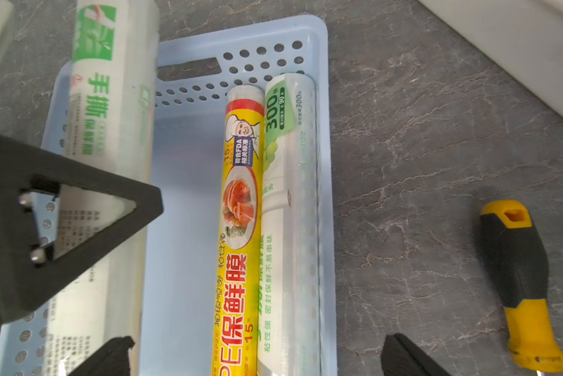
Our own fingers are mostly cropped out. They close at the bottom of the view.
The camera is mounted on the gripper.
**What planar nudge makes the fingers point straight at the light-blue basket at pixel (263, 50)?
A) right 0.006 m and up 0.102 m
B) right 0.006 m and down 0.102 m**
A) right 0.006 m and up 0.102 m

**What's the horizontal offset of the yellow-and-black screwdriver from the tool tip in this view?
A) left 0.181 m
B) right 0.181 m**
B) right 0.181 m

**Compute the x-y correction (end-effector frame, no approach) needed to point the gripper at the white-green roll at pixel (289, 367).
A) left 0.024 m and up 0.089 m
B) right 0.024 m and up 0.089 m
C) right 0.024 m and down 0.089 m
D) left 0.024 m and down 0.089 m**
C) right 0.024 m and down 0.089 m

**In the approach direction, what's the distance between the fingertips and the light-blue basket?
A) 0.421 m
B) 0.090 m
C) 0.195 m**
C) 0.195 m

